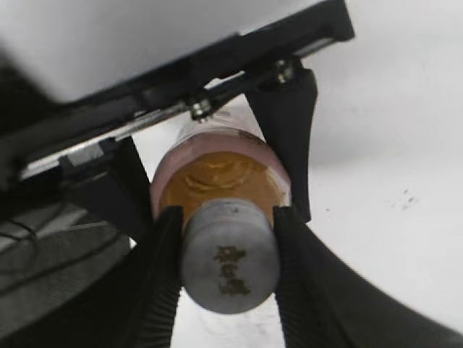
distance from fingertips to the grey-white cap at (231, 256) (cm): 2.2
